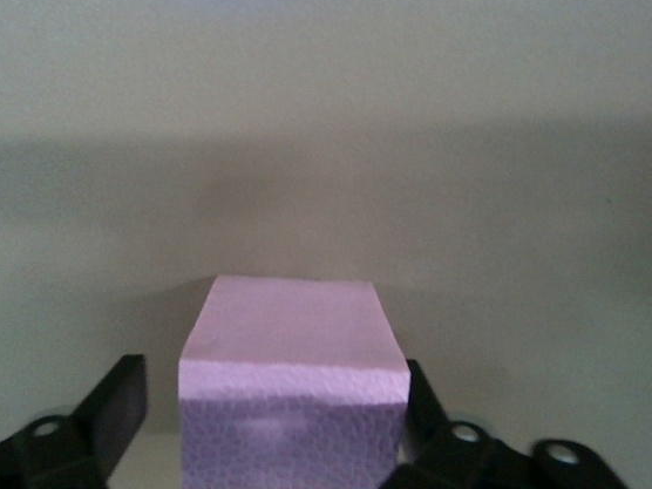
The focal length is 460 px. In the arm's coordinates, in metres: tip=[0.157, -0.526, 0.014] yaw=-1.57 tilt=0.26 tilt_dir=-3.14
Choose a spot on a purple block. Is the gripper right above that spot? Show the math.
Purple block: at (293, 377)
Spot straight below the gripper: (273, 349)
Error right in the picture: about 0.010 m
Error up in the picture: about 0.038 m (measured in the arm's xy plane; from this camera angle, the point appears below the landing spot)
Picture right, in the arm's axes = (cos(yaw), sin(yaw)) = (cos(-1.57), sin(-1.57)) = (0.001, -1.000)
Picture up, in the arm's axes = (-sin(yaw), cos(yaw)) = (1.000, 0.001)
Move = error right * picture right + error up * picture up = 0.010 * (0.001, -1.000) + 0.038 * (1.000, 0.001) = (0.038, -0.010) m
Goal = tip + move = (0.157, -0.526) + (0.038, -0.010) = (0.195, -0.536) m
Length of the move = sqrt(0.038^2 + (-0.010)^2) = 0.039 m
Lined up (within 0.02 m)? 0.039 >= 0.02, so no
